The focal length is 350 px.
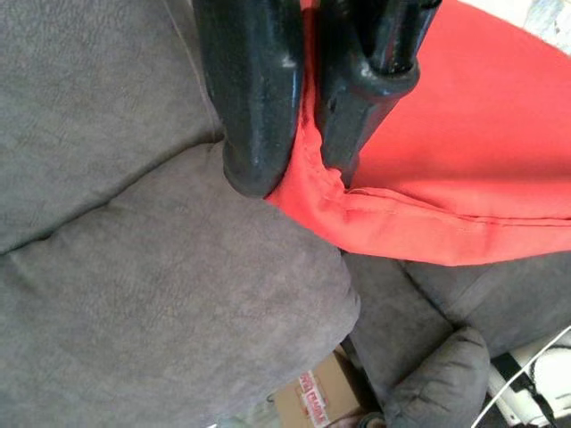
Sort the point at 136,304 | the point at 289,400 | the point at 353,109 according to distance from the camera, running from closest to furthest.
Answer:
the point at 353,109 < the point at 136,304 < the point at 289,400

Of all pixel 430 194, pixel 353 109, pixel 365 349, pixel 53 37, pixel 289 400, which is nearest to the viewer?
pixel 353 109

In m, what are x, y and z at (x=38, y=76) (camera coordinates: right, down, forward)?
(-0.178, -0.098, 0.249)

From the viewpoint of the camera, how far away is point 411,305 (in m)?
0.903

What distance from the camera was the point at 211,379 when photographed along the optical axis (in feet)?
1.063

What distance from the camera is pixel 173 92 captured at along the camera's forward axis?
1.012ft

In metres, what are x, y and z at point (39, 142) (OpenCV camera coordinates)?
(-0.194, -0.056, 0.272)

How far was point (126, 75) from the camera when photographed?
0.277 meters

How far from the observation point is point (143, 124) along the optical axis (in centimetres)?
30.2

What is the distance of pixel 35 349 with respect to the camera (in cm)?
29.4

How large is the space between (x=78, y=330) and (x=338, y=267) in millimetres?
239

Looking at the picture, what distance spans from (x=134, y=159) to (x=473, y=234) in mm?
293

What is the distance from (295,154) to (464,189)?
0.066 m

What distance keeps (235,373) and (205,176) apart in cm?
18.6

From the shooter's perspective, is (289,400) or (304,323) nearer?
(304,323)

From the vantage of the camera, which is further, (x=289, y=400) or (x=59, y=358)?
(x=289, y=400)

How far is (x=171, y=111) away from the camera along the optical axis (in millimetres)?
313

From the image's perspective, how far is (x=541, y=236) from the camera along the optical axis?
4.22 inches

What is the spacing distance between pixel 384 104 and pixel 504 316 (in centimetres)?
101.4

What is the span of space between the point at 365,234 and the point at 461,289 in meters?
0.903

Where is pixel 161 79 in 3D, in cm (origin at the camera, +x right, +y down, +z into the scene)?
(-10.8, -11.3, 29.7)

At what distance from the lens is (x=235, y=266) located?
0.967ft

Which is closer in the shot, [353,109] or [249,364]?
[353,109]
